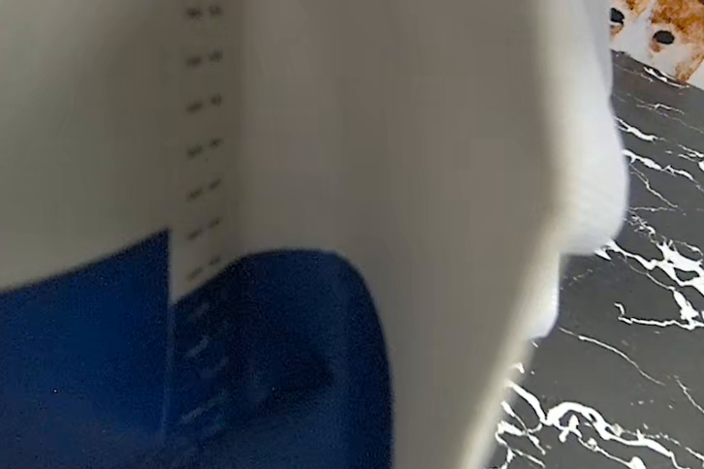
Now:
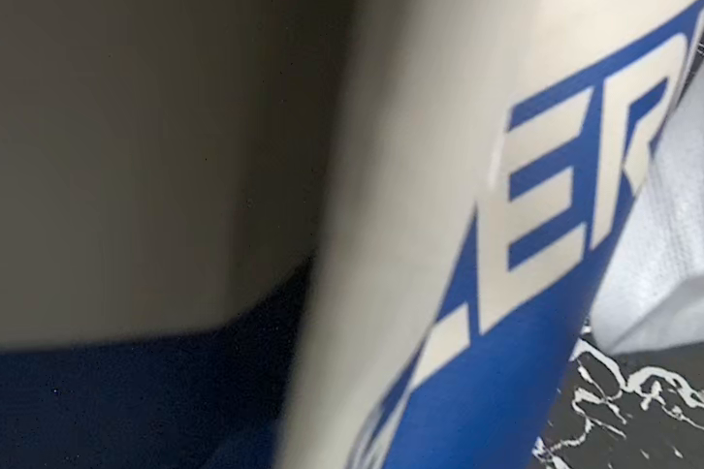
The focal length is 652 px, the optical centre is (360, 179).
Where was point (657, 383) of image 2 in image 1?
[574, 417]
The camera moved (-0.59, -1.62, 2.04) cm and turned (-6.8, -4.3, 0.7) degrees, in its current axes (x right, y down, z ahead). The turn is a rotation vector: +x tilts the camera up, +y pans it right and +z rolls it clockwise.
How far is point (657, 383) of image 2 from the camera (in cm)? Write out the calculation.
In image 1: (574, 417)
Lens distortion: small, but non-square pixels can throw off triangulation
Estimated depth ≈ 27.5 cm
